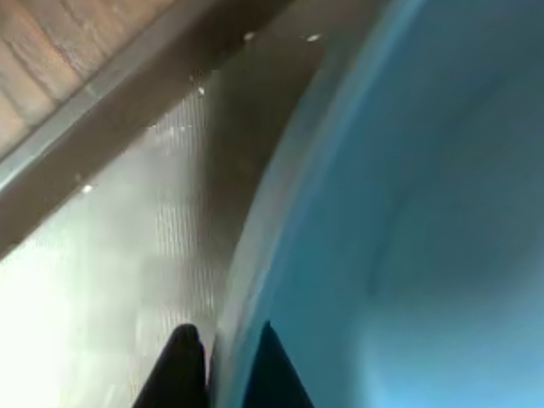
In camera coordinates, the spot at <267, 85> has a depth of 120 millimetres.
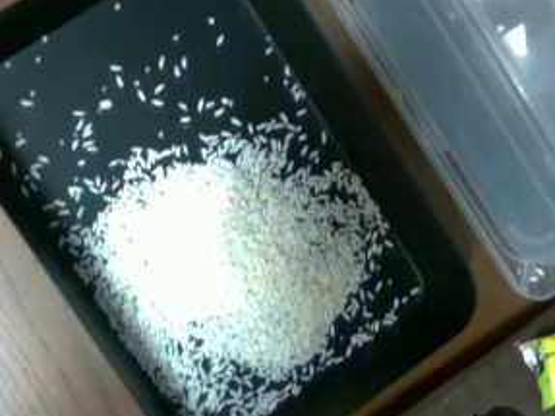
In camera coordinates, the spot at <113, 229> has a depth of 340 millimetres.
